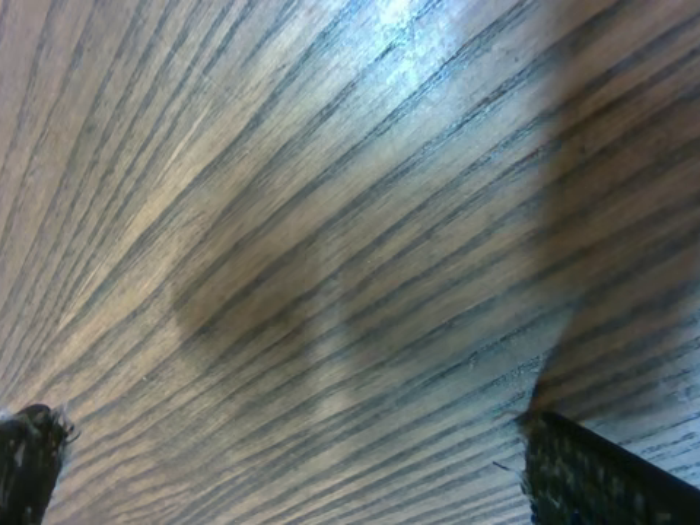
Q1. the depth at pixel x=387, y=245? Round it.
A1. approx. 10 centimeters

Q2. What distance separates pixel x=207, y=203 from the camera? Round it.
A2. approx. 11 centimeters

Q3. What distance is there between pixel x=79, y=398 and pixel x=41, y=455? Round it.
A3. approx. 8 centimeters

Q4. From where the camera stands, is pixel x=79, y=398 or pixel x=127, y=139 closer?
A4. pixel x=127, y=139

